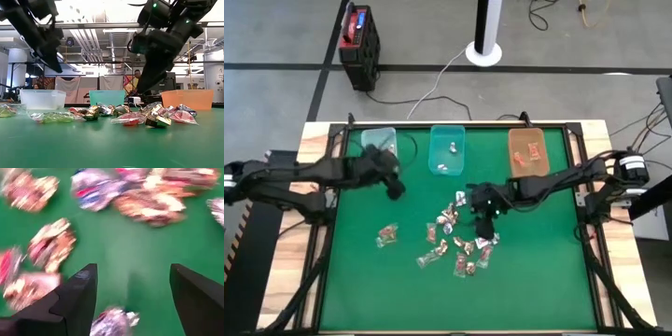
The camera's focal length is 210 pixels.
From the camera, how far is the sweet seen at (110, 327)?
142 mm
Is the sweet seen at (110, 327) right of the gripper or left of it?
left
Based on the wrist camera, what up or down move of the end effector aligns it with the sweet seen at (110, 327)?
50 mm down
